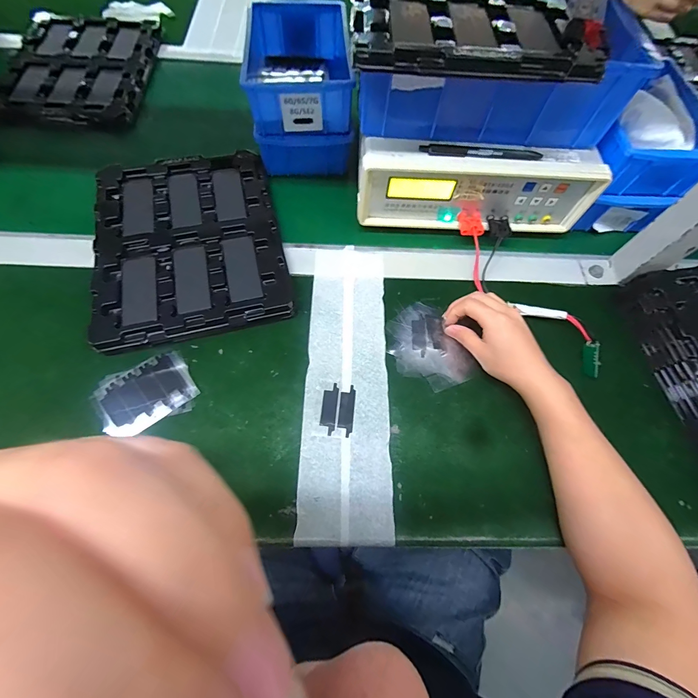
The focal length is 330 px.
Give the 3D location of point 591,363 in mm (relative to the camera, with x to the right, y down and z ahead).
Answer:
(271, 16, 370)

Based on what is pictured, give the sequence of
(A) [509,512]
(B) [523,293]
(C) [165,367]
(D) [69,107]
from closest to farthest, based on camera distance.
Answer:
(A) [509,512], (C) [165,367], (B) [523,293], (D) [69,107]

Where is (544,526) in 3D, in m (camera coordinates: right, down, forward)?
(0.185, 0.168, 0.313)

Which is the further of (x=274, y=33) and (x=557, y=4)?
(x=274, y=33)

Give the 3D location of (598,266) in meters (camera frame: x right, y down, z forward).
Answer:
(0.330, -0.109, 0.436)

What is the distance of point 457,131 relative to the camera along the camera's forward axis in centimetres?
37.3

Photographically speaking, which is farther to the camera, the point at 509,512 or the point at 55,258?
the point at 55,258

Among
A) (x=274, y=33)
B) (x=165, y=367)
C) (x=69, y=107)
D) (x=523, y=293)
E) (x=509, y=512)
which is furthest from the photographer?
(x=69, y=107)

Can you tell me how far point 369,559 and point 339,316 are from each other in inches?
15.63

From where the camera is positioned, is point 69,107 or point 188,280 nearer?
point 188,280

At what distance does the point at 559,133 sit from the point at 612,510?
38.8 centimetres

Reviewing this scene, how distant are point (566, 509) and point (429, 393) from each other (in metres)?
0.16

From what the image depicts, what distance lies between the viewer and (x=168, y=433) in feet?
1.10

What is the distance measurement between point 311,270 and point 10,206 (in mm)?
688

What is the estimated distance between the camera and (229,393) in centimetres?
35.5

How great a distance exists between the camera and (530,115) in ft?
1.17

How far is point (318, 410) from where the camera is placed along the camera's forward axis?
35.3 centimetres

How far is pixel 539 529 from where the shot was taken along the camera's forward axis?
31.3 centimetres

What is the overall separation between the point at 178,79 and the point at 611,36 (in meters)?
0.63

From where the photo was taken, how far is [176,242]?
1.344 ft

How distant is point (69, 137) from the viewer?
2.033 ft

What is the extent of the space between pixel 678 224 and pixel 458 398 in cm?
30.2

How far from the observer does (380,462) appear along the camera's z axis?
335mm
